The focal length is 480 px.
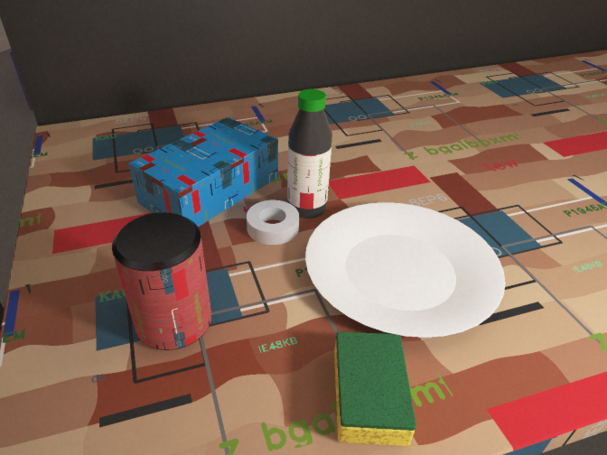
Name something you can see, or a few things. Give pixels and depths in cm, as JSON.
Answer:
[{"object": "sponge", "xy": [372, 390], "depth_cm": 38.2}, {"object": "plate", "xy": [405, 269], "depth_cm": 52.9}, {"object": "box", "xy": [206, 171], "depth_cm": 56.4}]

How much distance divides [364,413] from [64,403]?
24.8cm

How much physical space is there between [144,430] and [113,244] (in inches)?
6.01

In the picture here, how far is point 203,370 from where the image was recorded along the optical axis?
0.424 m

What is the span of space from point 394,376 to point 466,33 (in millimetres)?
865

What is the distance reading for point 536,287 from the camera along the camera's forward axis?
0.520 m

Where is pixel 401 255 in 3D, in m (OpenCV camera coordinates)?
(0.109, 0.031, 0.547)

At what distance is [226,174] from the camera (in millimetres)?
579

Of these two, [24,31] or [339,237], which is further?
[24,31]

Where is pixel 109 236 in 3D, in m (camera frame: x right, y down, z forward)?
(-0.232, 0.010, 0.561)

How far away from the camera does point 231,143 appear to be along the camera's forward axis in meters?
0.617

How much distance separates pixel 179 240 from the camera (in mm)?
393

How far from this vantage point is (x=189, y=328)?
1.400ft

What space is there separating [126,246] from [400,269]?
29.0 centimetres

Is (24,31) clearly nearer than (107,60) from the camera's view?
Yes

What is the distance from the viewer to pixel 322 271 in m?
0.508

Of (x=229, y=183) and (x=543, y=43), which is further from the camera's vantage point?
(x=543, y=43)

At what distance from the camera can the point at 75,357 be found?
1.406 feet
